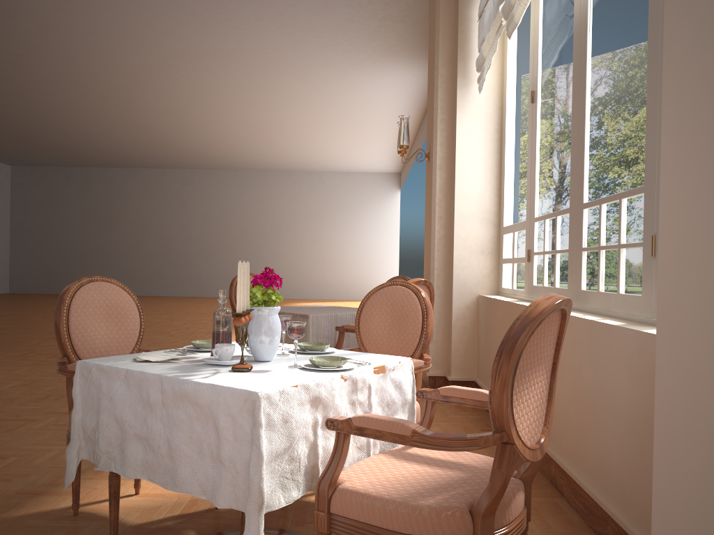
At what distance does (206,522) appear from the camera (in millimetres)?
2360

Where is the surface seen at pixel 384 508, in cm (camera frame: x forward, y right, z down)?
(148, 7, 56)

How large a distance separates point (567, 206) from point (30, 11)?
7137 mm

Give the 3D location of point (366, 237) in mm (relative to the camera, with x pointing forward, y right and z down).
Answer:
(19338, 294, -1162)

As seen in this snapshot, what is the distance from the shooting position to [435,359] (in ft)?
16.2

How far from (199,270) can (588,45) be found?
17558 mm

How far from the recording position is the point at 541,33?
375 cm

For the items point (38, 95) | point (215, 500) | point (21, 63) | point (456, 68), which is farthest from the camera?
point (38, 95)

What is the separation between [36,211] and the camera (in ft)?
63.7

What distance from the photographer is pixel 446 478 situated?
5.34 ft

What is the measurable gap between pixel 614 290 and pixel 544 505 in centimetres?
95

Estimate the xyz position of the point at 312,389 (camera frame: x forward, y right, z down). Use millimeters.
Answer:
(1670, -120, 308)

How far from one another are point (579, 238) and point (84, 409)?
2.28 m

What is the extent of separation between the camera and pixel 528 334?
138 cm

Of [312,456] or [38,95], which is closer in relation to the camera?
[312,456]

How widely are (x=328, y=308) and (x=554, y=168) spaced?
1.95 meters

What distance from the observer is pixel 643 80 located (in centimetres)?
235

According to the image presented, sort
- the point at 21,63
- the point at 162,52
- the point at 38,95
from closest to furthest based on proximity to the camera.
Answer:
the point at 162,52 < the point at 21,63 < the point at 38,95

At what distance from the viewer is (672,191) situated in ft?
3.60

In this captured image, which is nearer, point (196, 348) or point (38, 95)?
point (196, 348)

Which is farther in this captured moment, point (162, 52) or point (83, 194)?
point (83, 194)

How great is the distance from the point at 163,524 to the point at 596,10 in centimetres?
289

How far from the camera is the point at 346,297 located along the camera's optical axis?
19360 mm
